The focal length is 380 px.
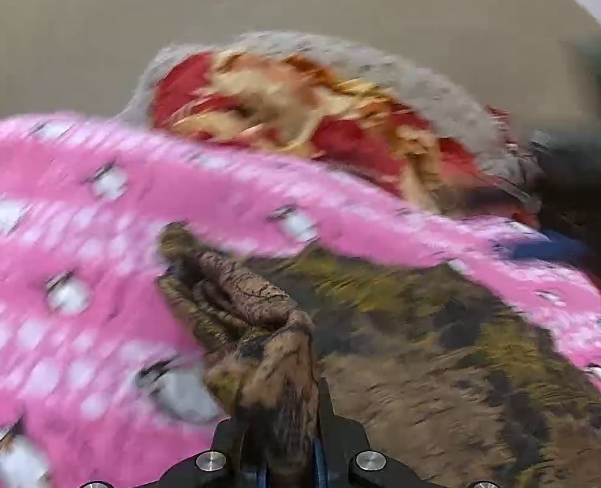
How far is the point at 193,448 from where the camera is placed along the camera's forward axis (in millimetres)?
162

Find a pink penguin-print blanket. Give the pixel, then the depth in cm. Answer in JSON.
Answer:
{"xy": [3, 291], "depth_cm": 19.3}

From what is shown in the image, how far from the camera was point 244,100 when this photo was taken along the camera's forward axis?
0.682m

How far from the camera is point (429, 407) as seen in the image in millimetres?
218

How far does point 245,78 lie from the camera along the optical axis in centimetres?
69.6

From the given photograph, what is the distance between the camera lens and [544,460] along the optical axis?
7.93 inches

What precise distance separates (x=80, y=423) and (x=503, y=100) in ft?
5.512

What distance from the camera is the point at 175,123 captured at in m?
0.507

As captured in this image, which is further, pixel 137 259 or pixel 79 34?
pixel 79 34

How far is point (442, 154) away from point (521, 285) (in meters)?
0.688

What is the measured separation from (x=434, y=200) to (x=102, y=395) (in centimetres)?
91.9

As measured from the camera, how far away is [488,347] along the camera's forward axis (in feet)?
0.971

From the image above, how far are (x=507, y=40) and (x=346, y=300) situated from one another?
5.085 feet

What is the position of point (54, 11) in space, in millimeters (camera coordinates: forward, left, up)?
(950, 848, 875)

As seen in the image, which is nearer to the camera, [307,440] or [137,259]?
[307,440]

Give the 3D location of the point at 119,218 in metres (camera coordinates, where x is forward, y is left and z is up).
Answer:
(0.296, 0.152, 0.025)

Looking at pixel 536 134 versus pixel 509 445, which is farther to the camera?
pixel 536 134

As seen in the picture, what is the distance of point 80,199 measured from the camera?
11.58 inches
